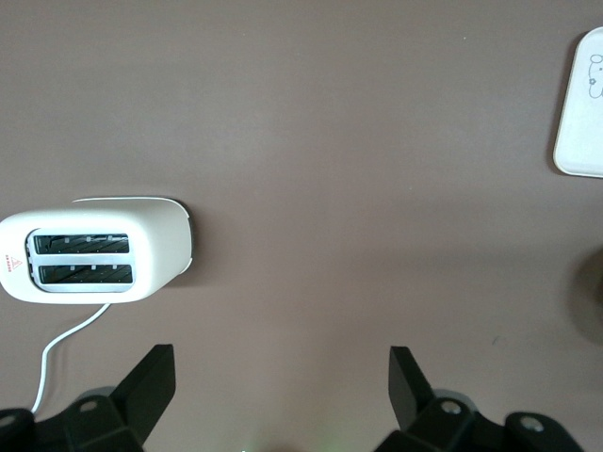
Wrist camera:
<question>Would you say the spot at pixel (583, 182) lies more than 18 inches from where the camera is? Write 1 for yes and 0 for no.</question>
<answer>1</answer>
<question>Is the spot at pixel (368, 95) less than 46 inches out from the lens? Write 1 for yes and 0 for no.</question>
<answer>1</answer>
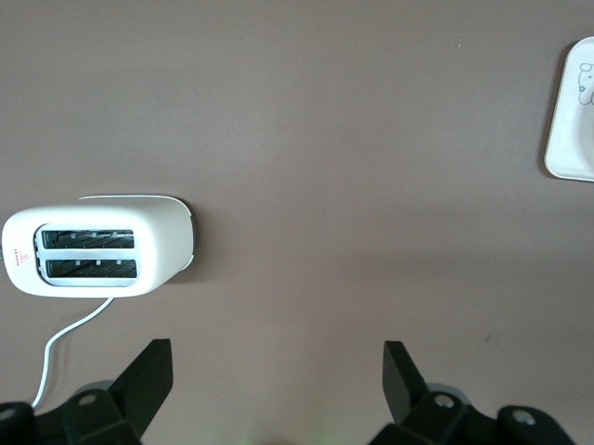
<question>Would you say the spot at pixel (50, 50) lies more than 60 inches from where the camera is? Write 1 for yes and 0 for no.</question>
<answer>0</answer>
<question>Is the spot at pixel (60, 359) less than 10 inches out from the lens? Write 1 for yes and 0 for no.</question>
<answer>0</answer>
